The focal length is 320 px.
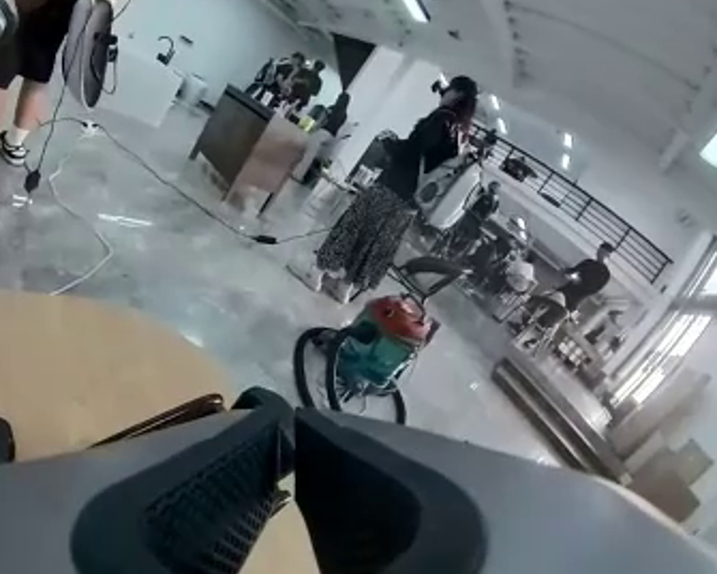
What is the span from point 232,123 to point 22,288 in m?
2.024

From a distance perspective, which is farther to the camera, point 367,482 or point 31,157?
point 31,157

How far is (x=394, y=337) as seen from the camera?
1.346 metres

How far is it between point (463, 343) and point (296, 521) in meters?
3.377

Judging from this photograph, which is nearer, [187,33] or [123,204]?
[123,204]

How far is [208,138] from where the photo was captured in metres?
2.314

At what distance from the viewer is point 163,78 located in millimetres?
2283

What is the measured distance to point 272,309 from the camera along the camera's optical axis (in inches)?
60.55

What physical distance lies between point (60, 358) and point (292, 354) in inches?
44.56

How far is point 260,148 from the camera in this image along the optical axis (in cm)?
206.3

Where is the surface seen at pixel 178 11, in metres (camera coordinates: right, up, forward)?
(-2.748, 4.563, 3.621)

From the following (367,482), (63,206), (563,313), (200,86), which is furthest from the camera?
(200,86)

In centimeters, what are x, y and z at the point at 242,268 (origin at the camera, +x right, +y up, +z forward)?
(-60.9, 9.0, 163.5)

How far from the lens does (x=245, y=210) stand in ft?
7.567

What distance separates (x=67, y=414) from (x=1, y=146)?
1.615 meters

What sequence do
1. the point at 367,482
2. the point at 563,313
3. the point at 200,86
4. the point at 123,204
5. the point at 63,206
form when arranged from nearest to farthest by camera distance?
the point at 367,482 < the point at 63,206 < the point at 123,204 < the point at 563,313 < the point at 200,86

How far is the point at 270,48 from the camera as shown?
4.888 meters

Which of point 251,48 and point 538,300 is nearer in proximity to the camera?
point 538,300

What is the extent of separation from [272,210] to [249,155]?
2.516ft

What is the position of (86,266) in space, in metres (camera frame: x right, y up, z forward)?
(-0.930, 0.049, 0.864)

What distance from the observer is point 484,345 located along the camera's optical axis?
3774 millimetres

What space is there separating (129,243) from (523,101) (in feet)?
14.243

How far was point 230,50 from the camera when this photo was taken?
4.565 metres
